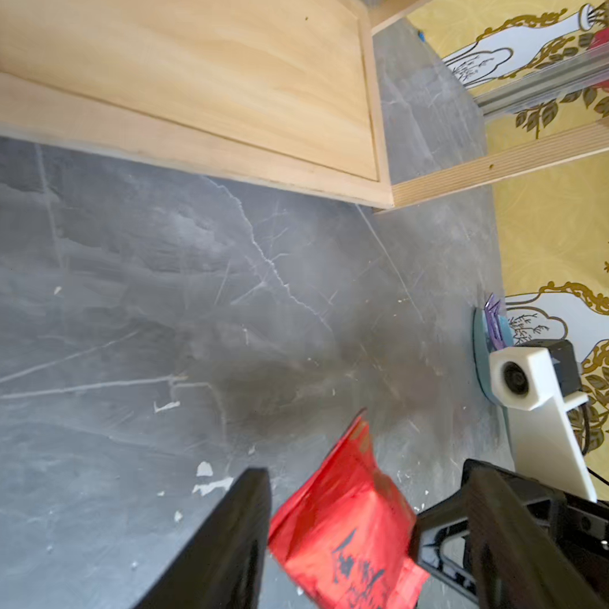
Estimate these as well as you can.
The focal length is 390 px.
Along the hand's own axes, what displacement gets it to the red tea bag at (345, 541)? 0.3 in left, 2.8 in down, 1.2 in forward
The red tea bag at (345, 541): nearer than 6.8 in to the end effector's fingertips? yes
